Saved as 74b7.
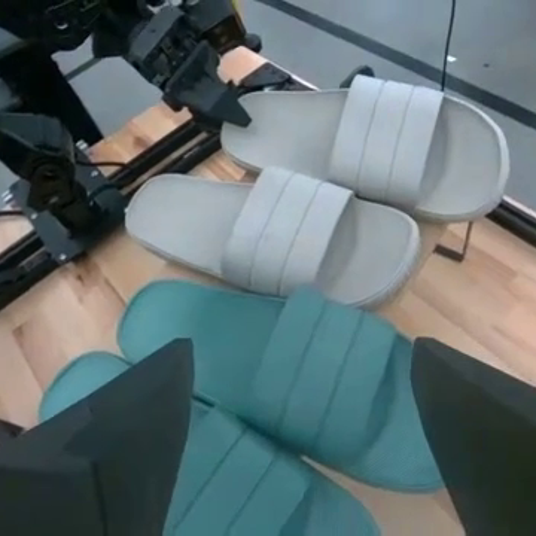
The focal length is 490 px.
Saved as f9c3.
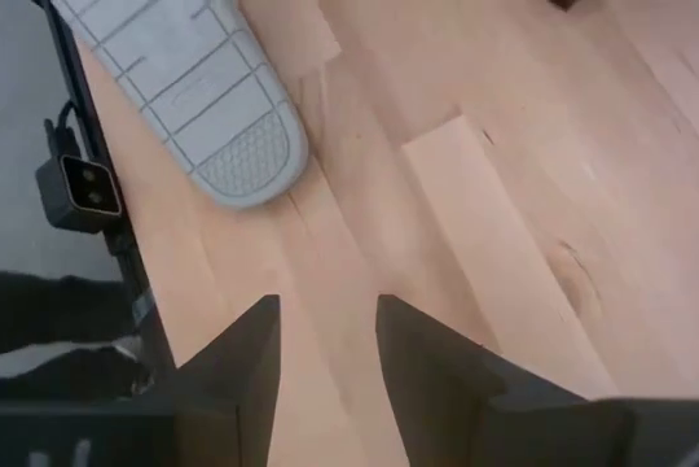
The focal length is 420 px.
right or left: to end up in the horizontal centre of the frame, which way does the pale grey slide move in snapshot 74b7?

left

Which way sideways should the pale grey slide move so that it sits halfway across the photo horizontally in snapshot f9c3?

right

